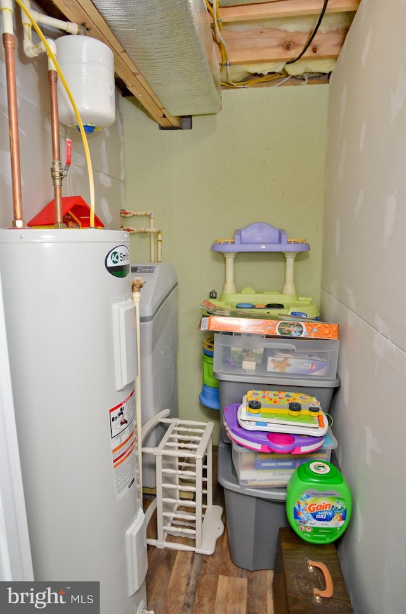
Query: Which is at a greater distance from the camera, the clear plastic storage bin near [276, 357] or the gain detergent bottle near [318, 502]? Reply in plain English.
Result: When the clear plastic storage bin near [276, 357] and the gain detergent bottle near [318, 502] are compared by camera distance, the farther is the clear plastic storage bin.
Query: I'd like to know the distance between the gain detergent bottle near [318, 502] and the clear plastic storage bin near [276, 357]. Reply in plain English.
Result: The straight-line distance between the gain detergent bottle near [318, 502] and the clear plastic storage bin near [276, 357] is 50.3 cm.
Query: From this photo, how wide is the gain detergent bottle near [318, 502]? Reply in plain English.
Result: The physical width of the gain detergent bottle near [318, 502] comes out to 18.7 cm.
